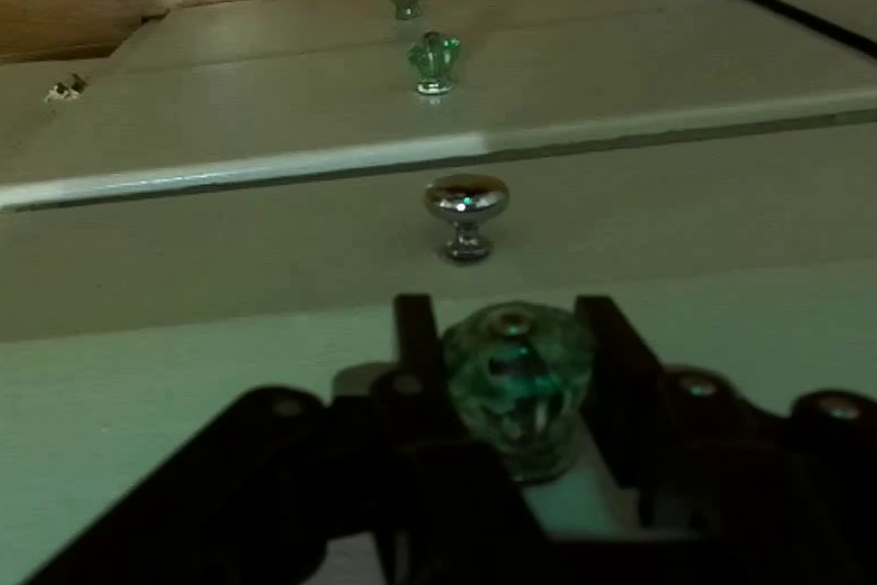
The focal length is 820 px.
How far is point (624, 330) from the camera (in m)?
0.15
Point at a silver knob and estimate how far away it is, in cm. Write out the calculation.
Position in the image: (466, 215)
Edge pixels: (467, 174), (467, 262)
Size in the image = 262 − 174 = 88 px
True size ≈ 3.2 cm
Distance from the camera = focal length × true size ÷ size in the image = 820 × 3.2 ÷ 88 = 29.8 cm
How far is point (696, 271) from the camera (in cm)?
27.7
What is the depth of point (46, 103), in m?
0.60
